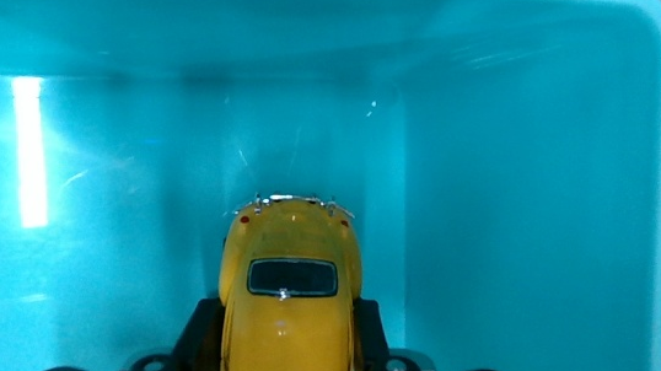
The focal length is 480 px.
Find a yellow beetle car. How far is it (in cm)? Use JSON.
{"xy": [290, 283], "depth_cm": 13.3}
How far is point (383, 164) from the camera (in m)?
0.184
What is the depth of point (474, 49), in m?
0.132
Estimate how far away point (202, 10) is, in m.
0.089
